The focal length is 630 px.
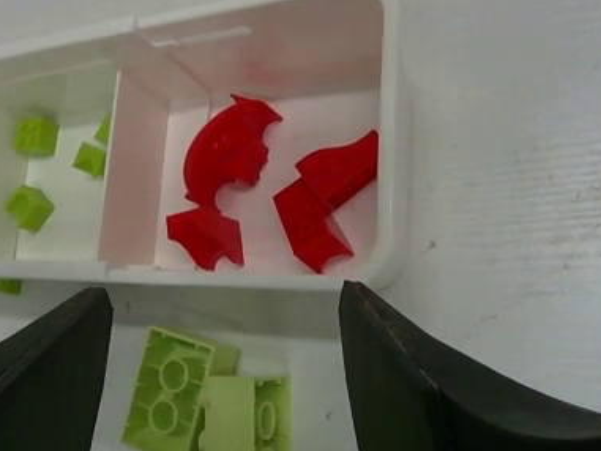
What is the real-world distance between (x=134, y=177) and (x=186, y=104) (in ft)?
0.141

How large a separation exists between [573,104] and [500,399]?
0.550 feet

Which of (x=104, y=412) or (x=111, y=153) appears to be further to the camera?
(x=104, y=412)

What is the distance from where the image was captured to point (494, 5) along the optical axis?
0.238 m

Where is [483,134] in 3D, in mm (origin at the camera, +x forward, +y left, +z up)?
(230, -65, 33)

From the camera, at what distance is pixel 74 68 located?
0.254 m

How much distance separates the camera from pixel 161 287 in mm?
271

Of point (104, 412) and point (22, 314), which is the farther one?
point (22, 314)

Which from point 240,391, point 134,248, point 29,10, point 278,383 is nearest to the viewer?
point 240,391

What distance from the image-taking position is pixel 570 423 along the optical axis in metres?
0.068

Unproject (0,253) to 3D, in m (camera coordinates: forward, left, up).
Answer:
(0.294, 0.147, -0.014)

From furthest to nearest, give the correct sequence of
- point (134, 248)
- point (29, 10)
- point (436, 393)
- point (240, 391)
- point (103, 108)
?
point (29, 10) → point (103, 108) → point (134, 248) → point (240, 391) → point (436, 393)

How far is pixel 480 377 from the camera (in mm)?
91

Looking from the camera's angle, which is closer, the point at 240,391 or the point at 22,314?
the point at 240,391

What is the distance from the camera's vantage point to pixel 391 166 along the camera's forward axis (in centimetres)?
17.8

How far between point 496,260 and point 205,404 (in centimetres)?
11.2

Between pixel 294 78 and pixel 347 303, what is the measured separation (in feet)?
0.459

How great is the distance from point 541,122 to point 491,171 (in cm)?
2.4

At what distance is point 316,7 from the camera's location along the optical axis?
206 millimetres

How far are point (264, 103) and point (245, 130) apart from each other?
0.042ft

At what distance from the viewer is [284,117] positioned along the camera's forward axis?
261mm

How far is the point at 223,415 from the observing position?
214mm

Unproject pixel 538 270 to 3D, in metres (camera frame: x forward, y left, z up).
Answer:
(0.214, -0.079, -0.015)
